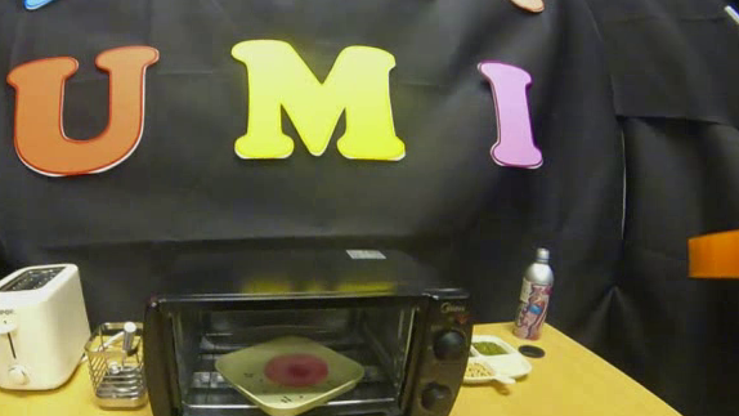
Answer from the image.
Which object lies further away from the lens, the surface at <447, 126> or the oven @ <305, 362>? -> The surface at <447, 126>
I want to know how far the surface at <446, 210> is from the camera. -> Approximately 32.2 inches
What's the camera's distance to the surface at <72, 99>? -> Approximately 22.9 inches
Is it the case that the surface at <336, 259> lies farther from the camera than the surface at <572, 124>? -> Nope
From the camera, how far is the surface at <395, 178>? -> Approximately 30.8 inches
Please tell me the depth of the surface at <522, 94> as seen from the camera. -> Approximately 34.6 inches
